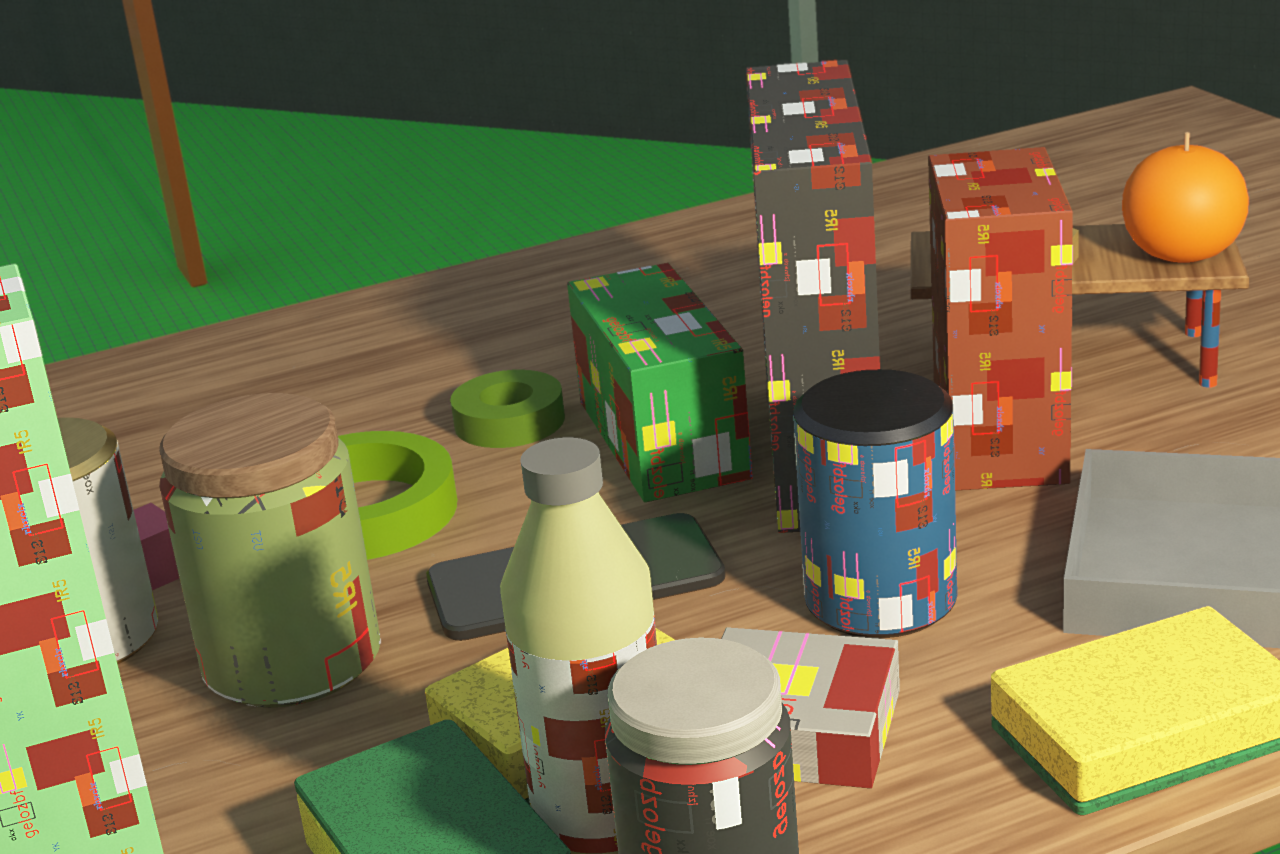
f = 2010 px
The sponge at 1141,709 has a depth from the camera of 32.9 inches.
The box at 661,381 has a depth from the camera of 41.9 inches.
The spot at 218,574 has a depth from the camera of 35.8 inches.
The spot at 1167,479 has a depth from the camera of 40.7 inches.
